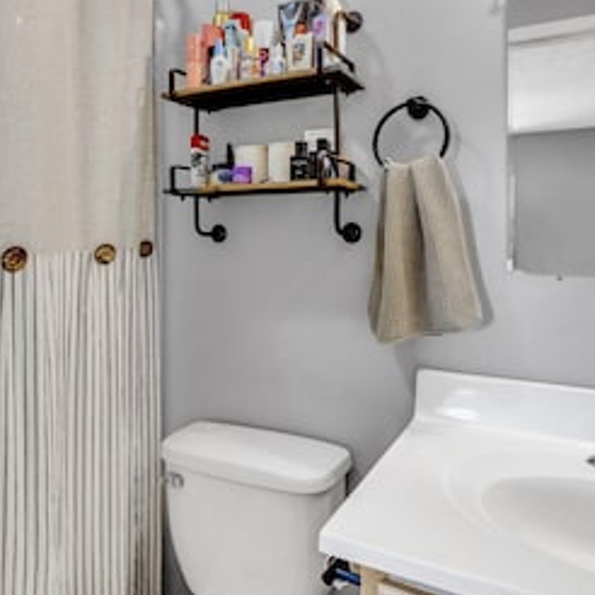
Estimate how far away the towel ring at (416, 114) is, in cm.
110.5
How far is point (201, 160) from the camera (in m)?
1.268
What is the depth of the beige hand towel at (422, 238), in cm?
105.3
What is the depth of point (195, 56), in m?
1.234
